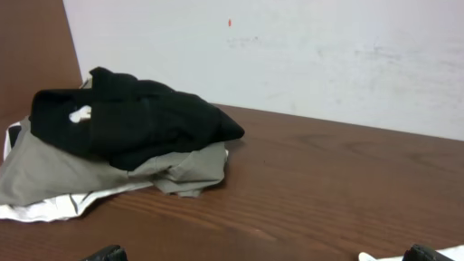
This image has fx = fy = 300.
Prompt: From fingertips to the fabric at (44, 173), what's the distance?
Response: Approx. 0.332m.

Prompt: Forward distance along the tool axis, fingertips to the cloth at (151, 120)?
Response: Approx. 0.253m.

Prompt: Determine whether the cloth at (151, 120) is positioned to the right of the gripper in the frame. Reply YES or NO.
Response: NO.

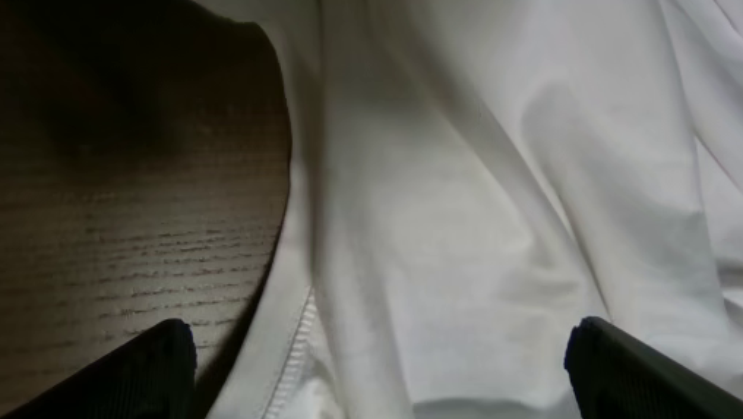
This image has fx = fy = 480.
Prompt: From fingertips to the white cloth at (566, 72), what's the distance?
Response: Approx. 0.121m.

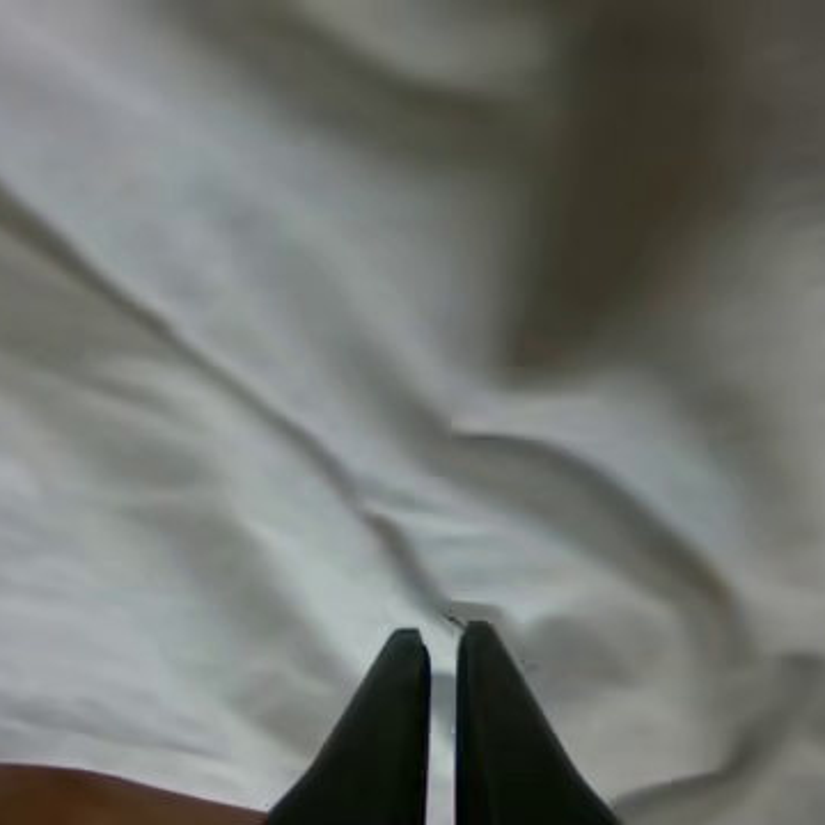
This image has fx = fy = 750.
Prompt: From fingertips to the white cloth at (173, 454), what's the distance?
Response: Approx. 0.094m.

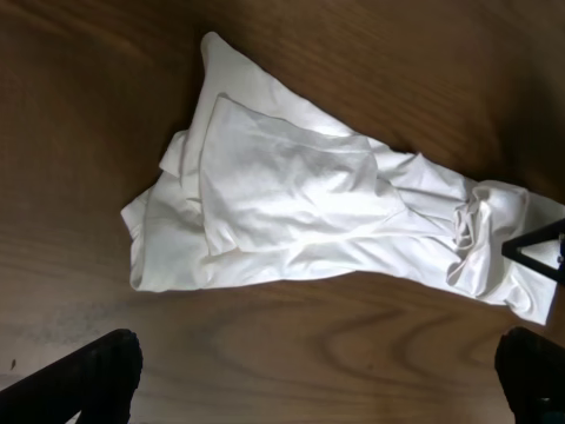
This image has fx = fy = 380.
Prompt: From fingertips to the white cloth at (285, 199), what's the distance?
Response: Approx. 0.248m.

